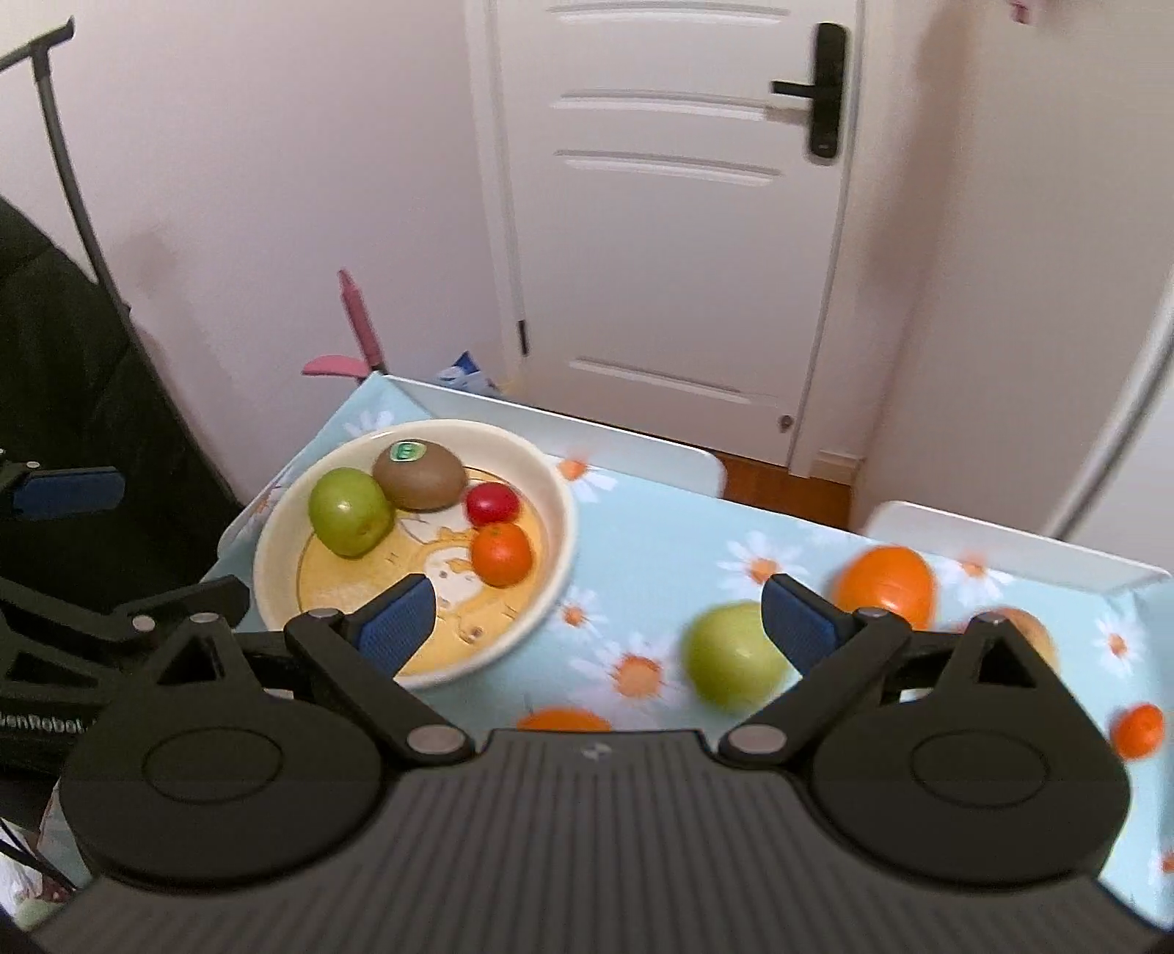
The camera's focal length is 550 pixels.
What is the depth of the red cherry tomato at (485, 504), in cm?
34.0
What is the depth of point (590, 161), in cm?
108.4
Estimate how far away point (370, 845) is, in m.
0.038
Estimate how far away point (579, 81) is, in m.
0.966
